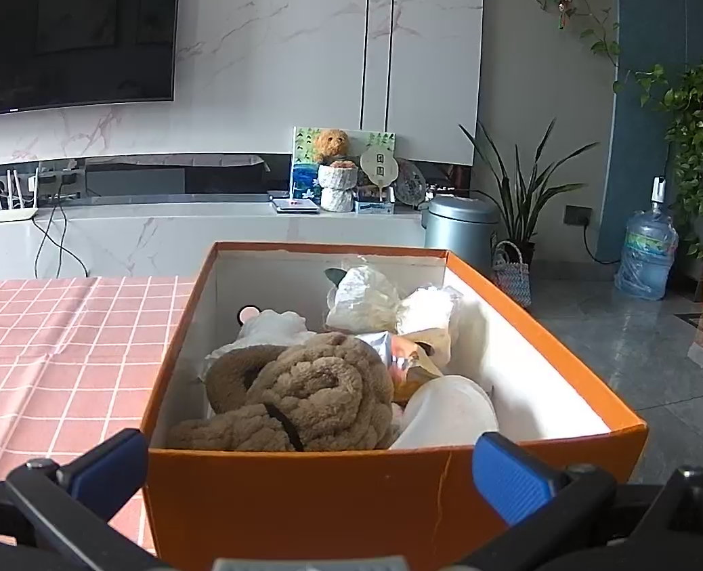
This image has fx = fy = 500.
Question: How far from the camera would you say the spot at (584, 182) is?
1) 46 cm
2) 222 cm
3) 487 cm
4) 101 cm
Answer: 2

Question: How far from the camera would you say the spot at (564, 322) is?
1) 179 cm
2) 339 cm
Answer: 1

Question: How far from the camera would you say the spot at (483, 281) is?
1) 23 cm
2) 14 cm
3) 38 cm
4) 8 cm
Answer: 3

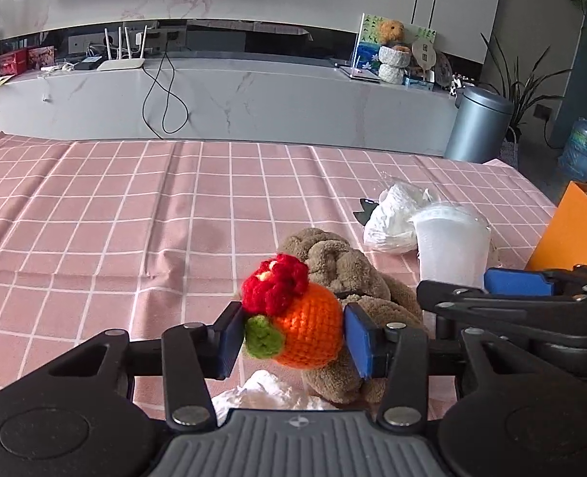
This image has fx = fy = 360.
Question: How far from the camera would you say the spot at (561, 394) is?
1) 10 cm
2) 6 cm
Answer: 2

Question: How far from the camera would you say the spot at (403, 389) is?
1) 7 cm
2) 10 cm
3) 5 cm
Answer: 1

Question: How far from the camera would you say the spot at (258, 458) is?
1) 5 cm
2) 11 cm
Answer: 1

